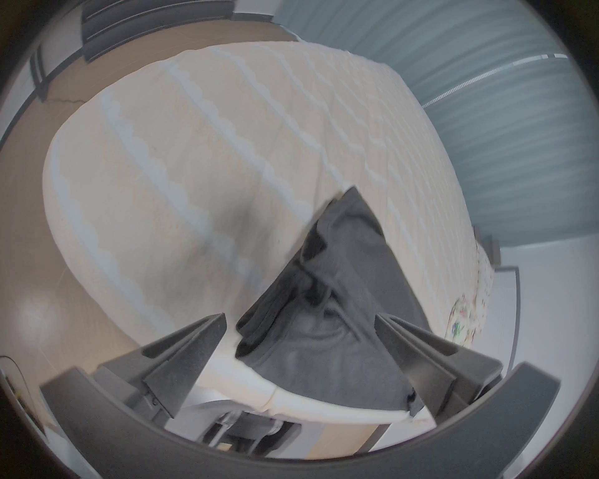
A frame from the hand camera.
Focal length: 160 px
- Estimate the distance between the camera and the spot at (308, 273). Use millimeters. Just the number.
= 143
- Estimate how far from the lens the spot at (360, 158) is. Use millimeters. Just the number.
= 225
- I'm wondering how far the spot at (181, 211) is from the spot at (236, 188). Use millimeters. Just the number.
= 50
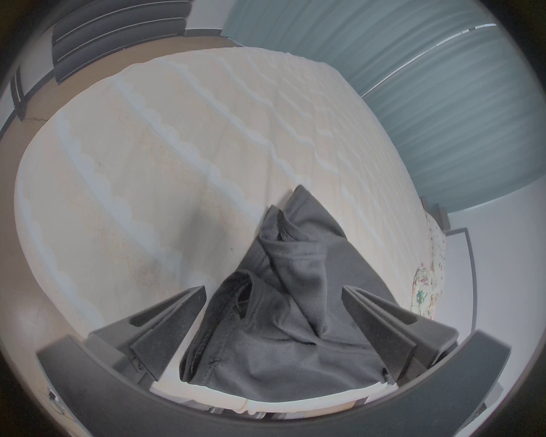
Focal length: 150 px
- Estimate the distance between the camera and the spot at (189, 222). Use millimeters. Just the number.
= 108
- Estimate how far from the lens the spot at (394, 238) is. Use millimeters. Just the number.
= 336
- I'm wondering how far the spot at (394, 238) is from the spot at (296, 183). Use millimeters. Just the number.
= 359
